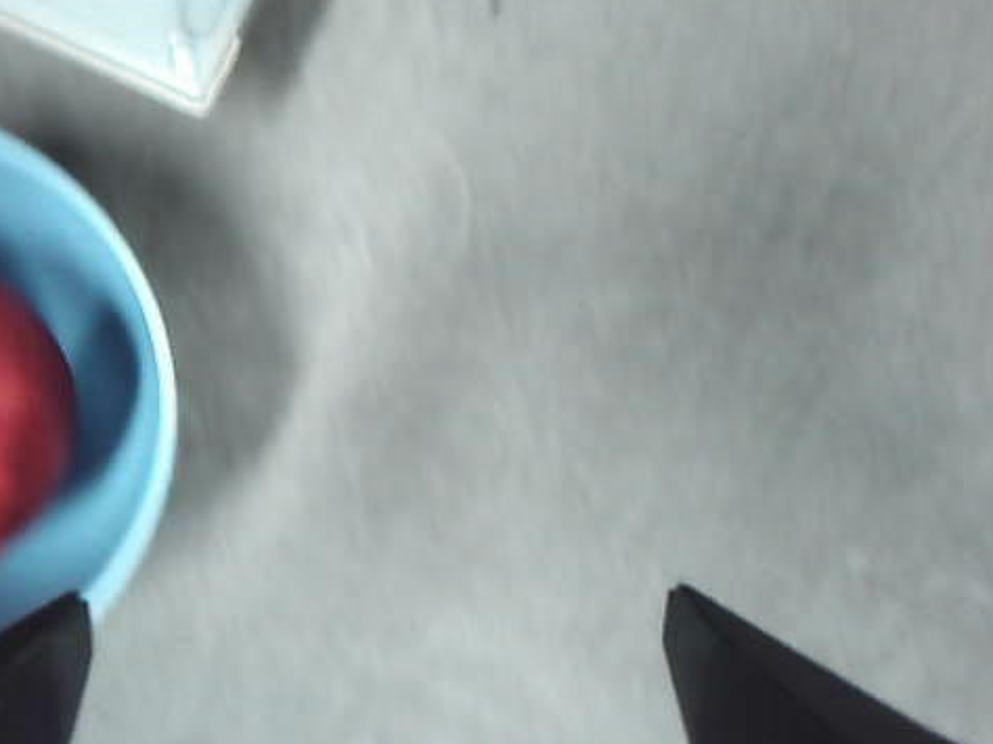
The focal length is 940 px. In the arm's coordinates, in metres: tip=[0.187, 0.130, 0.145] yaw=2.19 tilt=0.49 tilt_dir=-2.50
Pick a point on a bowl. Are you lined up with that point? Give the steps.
Bowl: at (120, 334)
Spot straight below the gripper: (380, 562)
Error right in the picture ≈ -0.064 m
Error up in the picture ≈ 0.055 m
Picture right, in the arm's axes = (cos(yaw), sin(yaw)) = (cos(2.19), sin(2.19)) = (-0.580, 0.814)
Picture up, in the arm's axes = (-sin(yaw), cos(yaw)) = (-0.814, -0.580)
Move = error right × picture right + error up × picture up = -0.064 × (-0.580, 0.814) + 0.055 × (-0.814, -0.580) = (-0.008, -0.084) m
New position = tip + move = (0.187, 0.130) + (-0.008, -0.084) = (0.179, 0.046) m
Distance to move = √((-0.008)² + (-0.084)²) = 0.084 m
Lined up (within 0.02 m)? 0.084 ≥ 0.02, so no
